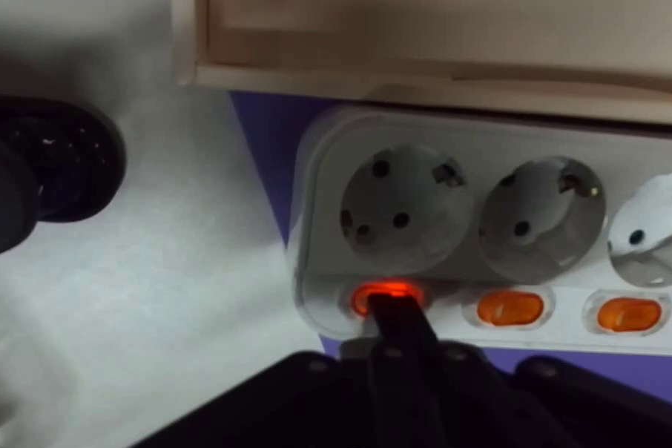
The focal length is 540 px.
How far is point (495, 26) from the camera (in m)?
0.175
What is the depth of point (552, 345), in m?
0.186
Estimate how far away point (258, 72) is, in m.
0.153
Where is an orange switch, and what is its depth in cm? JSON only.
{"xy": [509, 308], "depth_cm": 17.6}
